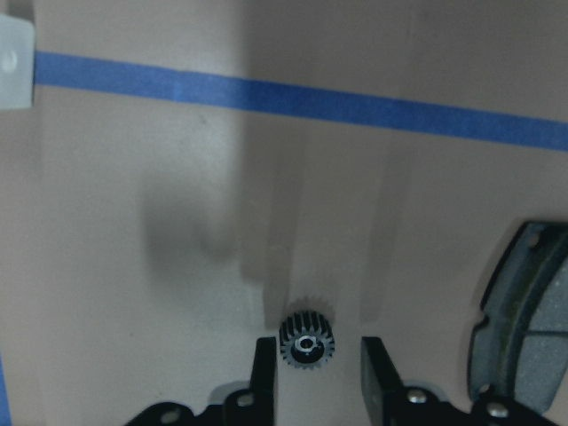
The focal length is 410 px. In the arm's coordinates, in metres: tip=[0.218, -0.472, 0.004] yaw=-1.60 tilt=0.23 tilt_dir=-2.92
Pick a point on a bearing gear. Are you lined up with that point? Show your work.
Bearing gear: at (306, 342)
Going straight down, the gripper lands at: (317, 358)
Offset right in the image: about -0.003 m
Offset up in the image: about 0.004 m
Image right, in the arm's axes = (cos(yaw), sin(yaw)) = (cos(-1.60), sin(-1.60)) = (-0.029, -1.000)
Image up, in the arm's axes = (-sin(yaw), cos(yaw)) = (1.000, -0.029)
Move = offset right * image right + offset up * image up = -0.003 * (-0.029, -1.000) + 0.004 * (1.000, -0.029) = (0.004, 0.003) m
Goal = tip + move = (0.218, -0.472) + (0.004, 0.003) = (0.222, -0.469) m
Distance to move = sqrt(0.004^2 + 0.003^2) = 0.005 m
Lined up (within 0.02 m)? 0.005 < 0.02, so yes
